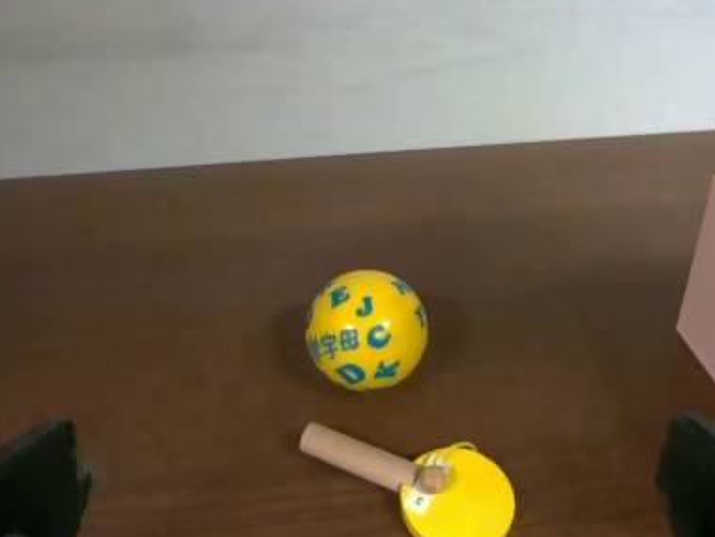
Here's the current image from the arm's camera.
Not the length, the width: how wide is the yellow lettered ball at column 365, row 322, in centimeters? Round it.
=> 6 centimeters
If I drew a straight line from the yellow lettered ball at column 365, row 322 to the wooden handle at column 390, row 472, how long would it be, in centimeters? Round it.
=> 7 centimeters
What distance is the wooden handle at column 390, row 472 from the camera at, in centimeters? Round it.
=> 28 centimeters
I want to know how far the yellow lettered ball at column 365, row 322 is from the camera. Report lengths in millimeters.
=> 302 millimeters
